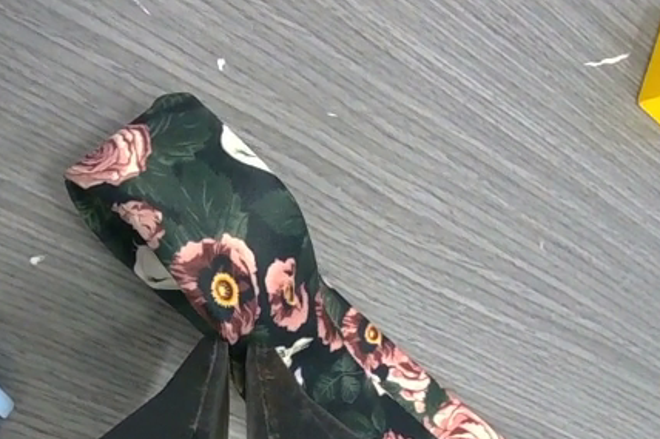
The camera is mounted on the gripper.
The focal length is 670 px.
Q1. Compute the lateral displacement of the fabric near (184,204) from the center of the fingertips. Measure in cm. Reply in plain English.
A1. Lining my fingers up with the fabric near (184,204) takes a sideways move of 1.0 cm to the left.

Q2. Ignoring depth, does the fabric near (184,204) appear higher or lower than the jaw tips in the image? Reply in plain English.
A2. The fabric near (184,204) is higher in the image.

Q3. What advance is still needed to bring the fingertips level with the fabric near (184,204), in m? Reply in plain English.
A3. For the fingertips to be even with the fabric near (184,204), the arm must advance 0.025 m.

